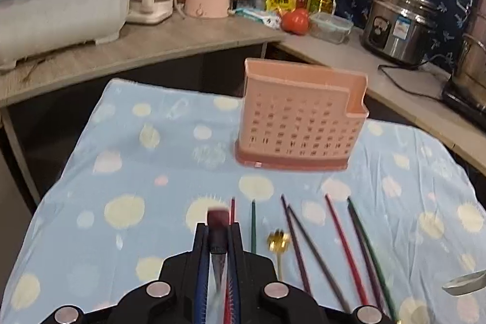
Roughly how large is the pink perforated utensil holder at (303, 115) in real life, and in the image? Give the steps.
True span ≈ 15.9 cm
Edge pixels: (297, 169), (309, 65)
Span in the image = √((309 − 297)² + (169 − 65)²) = 105 px
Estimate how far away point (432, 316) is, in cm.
25.8
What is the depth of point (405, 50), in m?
0.82
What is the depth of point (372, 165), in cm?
47.0
